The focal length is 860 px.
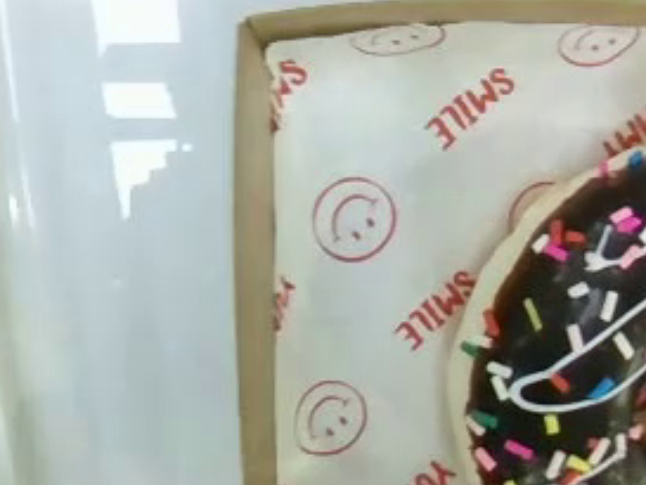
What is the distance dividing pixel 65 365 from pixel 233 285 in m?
0.04

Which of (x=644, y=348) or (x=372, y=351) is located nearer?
(x=644, y=348)

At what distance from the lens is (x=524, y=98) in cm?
17.9

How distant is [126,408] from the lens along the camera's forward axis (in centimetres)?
18.1

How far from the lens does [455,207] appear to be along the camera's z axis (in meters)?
0.18

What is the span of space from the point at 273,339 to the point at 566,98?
0.267 feet

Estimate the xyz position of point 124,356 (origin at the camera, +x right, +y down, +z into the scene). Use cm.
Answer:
(-4.2, 2.4, 17.9)

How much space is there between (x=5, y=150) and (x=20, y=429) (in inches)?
2.33

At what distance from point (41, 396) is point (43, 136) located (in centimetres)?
5.6

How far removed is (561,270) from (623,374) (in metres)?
0.02

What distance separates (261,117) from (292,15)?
0.96 inches

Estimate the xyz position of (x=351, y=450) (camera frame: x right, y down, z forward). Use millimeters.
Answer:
(7, 47, 190)

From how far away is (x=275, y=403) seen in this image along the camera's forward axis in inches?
7.25

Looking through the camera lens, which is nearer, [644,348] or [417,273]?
[644,348]

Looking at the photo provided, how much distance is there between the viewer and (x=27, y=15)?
16.3 centimetres

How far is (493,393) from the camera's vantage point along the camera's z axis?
15.9cm

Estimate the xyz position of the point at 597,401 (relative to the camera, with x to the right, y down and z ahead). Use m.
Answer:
(0.052, 0.029, 0.154)

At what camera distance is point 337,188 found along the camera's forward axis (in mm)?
179

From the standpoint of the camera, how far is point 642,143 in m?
0.18

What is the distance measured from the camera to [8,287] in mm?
168
